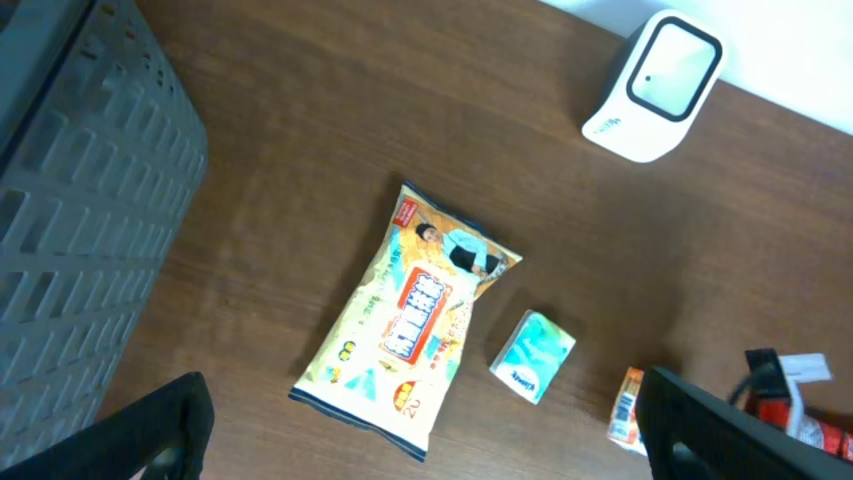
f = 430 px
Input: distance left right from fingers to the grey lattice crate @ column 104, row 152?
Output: 17.3 cm left
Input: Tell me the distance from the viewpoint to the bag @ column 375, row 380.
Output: roughly 39.4 cm
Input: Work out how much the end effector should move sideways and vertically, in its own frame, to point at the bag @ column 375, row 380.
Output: 4.8 cm left, 21.6 cm down
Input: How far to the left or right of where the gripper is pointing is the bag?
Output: 4.8 cm left
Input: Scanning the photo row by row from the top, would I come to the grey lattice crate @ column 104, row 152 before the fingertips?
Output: yes
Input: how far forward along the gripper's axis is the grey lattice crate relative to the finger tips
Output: roughly 15.7 cm
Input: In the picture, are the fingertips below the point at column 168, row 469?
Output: no
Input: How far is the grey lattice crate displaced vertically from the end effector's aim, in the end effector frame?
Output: 1.3 cm up
